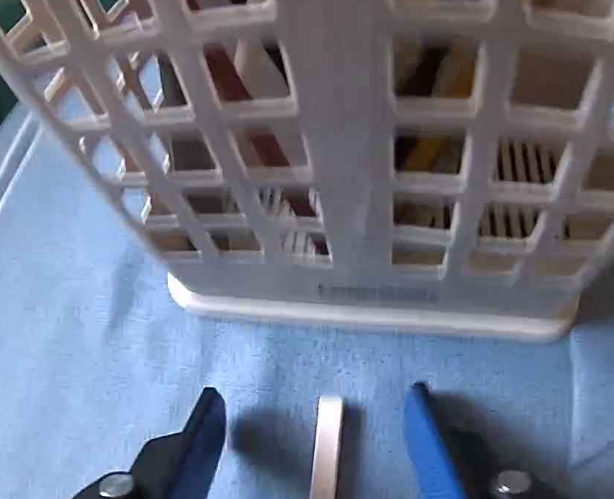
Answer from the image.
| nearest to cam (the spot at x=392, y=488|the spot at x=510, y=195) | the spot at x=510, y=195 |
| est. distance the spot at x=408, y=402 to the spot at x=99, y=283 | 11.8 cm |
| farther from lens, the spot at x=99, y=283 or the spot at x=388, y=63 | the spot at x=99, y=283 |
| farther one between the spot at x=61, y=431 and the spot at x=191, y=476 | the spot at x=61, y=431 |
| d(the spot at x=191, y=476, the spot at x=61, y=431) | 7.4 cm |
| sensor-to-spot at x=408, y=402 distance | 11.6 cm |
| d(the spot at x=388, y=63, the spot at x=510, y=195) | 3.6 cm |
